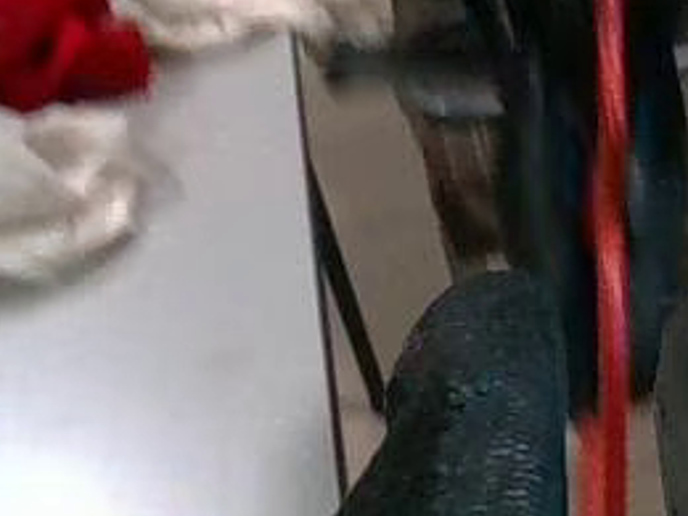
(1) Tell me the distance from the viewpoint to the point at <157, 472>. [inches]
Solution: Approximately 15.2 inches.
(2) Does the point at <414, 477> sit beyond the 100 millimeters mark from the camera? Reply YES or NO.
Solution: NO.
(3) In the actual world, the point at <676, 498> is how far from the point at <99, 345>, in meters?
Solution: Just about 0.391 meters.
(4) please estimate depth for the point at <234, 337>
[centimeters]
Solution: The depth is 43.1 centimeters.
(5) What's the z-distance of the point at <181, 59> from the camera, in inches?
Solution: 24.6 inches, roughly.
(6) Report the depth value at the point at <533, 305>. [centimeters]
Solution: About 8.6 centimeters from the camera.
